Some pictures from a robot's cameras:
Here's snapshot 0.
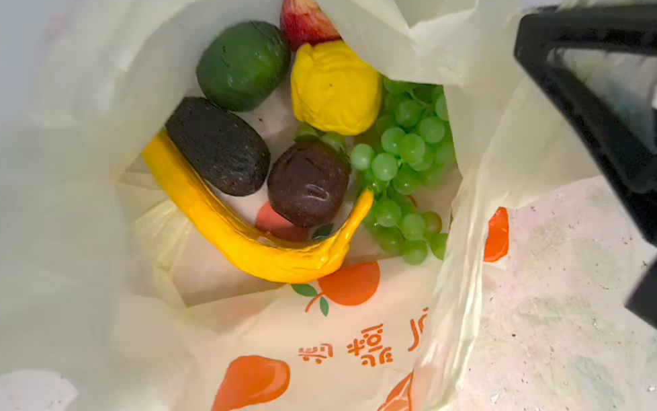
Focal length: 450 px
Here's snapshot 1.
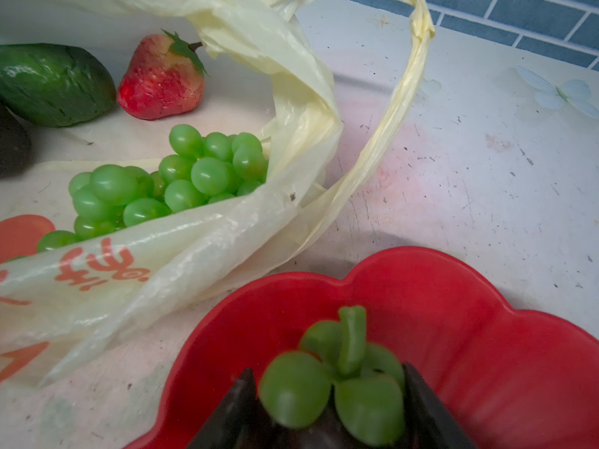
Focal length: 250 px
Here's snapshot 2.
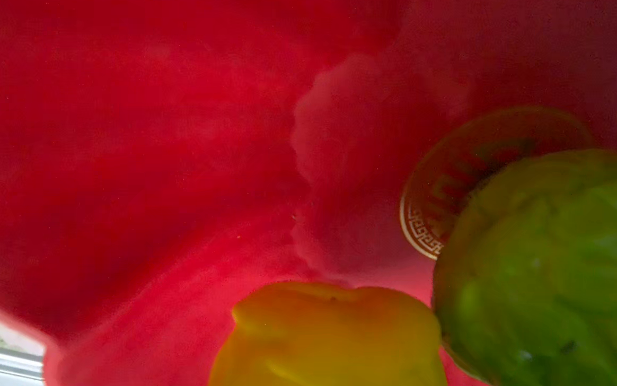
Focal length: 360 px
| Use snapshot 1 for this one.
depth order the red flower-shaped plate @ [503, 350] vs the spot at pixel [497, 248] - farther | The spot at pixel [497, 248]. |
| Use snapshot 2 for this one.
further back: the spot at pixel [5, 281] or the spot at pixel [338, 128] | The spot at pixel [338, 128]. |
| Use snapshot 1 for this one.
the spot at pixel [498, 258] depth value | 7.3 inches. |
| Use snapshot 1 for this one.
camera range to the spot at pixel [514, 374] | 4.8 inches. |
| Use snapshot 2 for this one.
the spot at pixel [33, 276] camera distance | 2.8 inches. |
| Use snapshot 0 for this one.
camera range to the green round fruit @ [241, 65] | 12.9 inches. |
